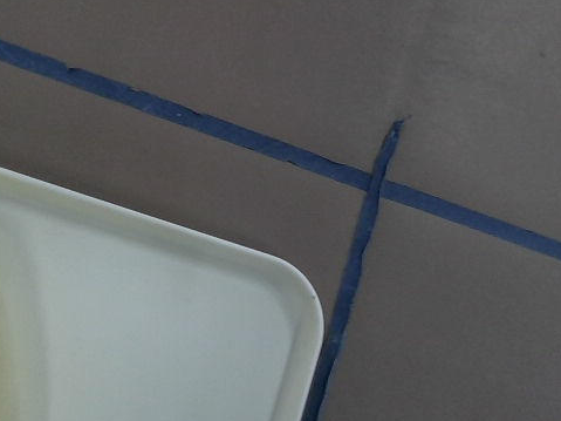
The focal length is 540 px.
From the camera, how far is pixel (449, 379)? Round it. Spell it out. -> twenty-nine centimetres
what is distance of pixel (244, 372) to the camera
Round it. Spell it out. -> twenty-six centimetres
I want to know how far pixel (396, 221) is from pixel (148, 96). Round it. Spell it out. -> fourteen centimetres
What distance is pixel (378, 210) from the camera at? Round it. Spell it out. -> twenty-nine centimetres
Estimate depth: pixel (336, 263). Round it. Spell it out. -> twenty-eight centimetres
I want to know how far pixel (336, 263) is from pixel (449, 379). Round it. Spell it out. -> nine centimetres
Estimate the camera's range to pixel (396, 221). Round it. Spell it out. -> twenty-nine centimetres
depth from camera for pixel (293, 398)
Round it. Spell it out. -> twenty-six centimetres
